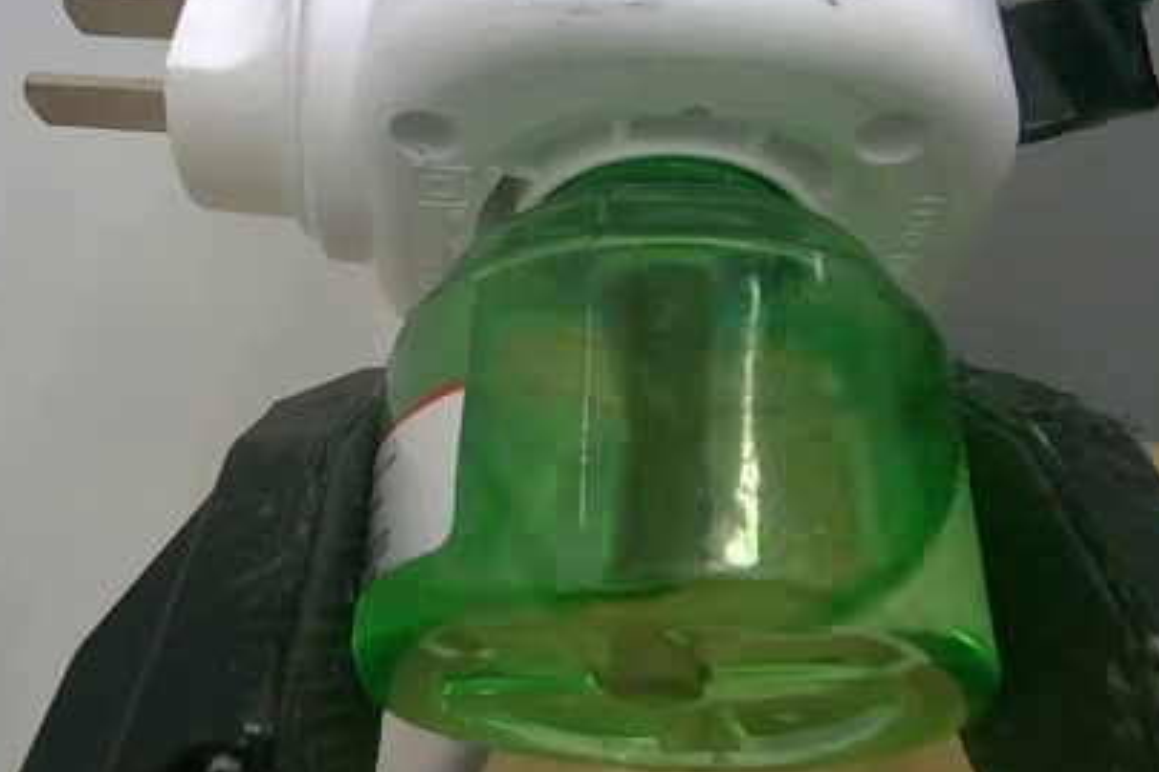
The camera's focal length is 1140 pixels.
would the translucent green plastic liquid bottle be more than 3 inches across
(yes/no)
No
